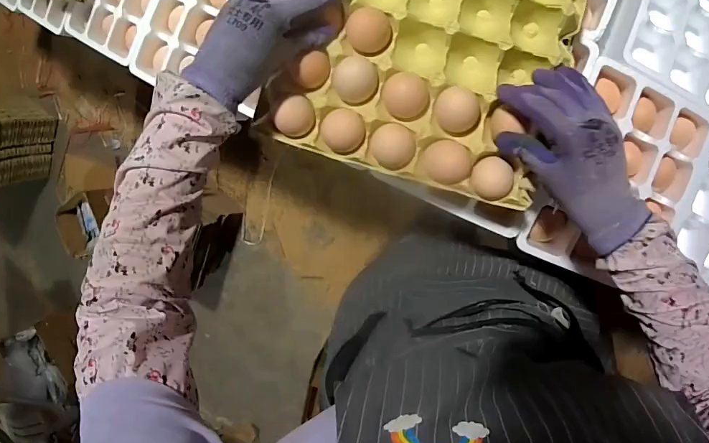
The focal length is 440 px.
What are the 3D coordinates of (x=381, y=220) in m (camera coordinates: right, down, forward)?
(0.081, -0.004, 1.339)

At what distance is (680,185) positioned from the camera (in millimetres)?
427

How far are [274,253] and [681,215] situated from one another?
1.278 m

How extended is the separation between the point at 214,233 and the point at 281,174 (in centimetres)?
29.9

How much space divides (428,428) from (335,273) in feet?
4.013

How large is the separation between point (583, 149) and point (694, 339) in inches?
7.49

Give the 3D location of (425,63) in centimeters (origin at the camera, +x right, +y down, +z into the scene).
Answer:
(6.5, -14.7, 39.0)

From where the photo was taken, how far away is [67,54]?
156.8 centimetres

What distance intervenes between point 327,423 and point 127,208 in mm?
211

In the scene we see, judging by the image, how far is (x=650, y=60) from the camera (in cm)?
43.7

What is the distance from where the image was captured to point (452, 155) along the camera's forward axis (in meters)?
0.388

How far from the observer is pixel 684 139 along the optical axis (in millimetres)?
440

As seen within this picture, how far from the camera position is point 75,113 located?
1.645 meters

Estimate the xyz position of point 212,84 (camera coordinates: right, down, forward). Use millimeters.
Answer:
(-114, -102, 323)

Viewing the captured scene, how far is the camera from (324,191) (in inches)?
54.62

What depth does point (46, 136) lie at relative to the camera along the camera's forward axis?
164.4 cm

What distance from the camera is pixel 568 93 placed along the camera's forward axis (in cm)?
31.5
